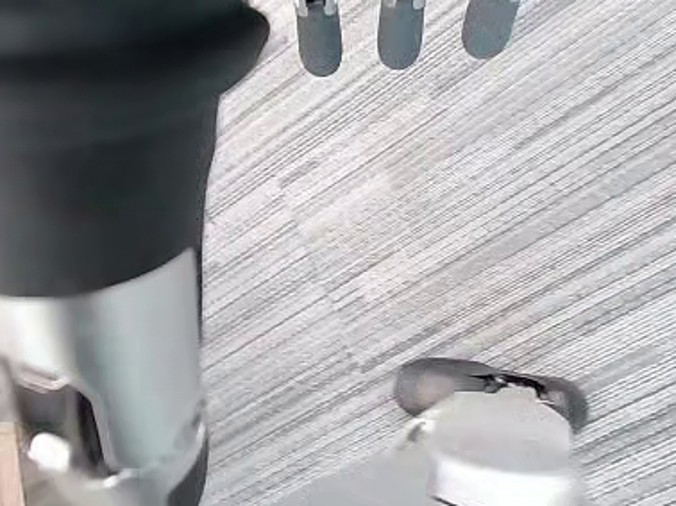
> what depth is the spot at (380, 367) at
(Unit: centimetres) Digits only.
60.7
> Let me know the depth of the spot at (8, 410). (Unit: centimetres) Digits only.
78.9
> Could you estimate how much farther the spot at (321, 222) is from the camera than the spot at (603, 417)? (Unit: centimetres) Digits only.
10.2
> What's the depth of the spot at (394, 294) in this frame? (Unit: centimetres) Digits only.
60.9
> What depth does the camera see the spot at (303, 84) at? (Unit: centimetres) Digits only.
66.0
